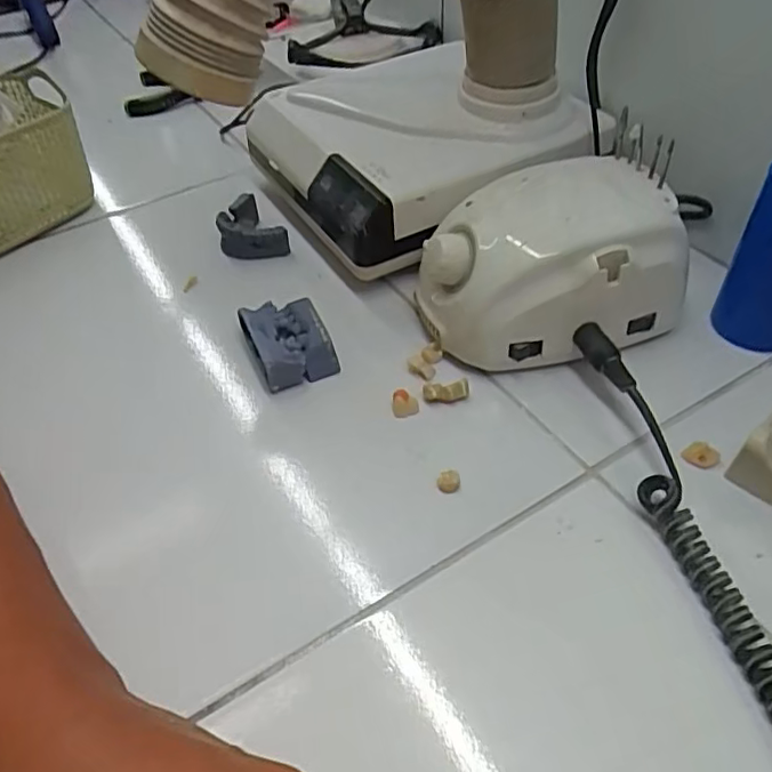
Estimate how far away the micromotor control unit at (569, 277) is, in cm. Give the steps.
Edge pixels: (419, 264), (688, 264)
Physical size ≈ 15.9 cm
Size in pixels = 688 − 419 = 269 px
Focal length ≈ 660 px
Depth = focal length × physical size / size in pixels = 660 × 15.9 / 269 = 39.0 cm
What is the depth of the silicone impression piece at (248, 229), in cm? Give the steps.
Edge pixels: (218, 230), (287, 230)
Physical size ≈ 5.2 cm
Size in pixels = 287 − 218 = 69 px
Depth = focal length × physical size / size in pixels = 660 × 5.2 / 69 = 49.7 cm
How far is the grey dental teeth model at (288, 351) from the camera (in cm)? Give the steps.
Edge pixels: (267, 302), (297, 386)
Physical size ≈ 5.3 cm
Size in pixels = √((297 − 267)² + (386 − 302)²) = 89 px
Depth = focal length × physical size / size in pixels = 660 × 5.3 / 89 = 39.3 cm
